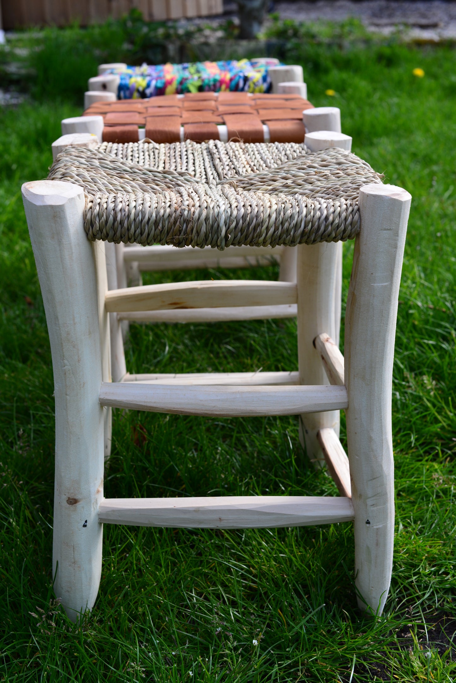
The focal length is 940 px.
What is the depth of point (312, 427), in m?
1.22
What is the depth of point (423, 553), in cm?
108.6
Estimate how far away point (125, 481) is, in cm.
116.6
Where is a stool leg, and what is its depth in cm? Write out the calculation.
Position in the image: (70, 385)
Edge pixels: (59, 184), (83, 610)
Size in pixels = √((83 - 59)² + (610 - 184)²) = 427 px
Physical size ≈ 43.0 cm
Distance from the camera = focal length · physical size / size in pixels = 940 · 43.0 / 427 = 94.7 cm
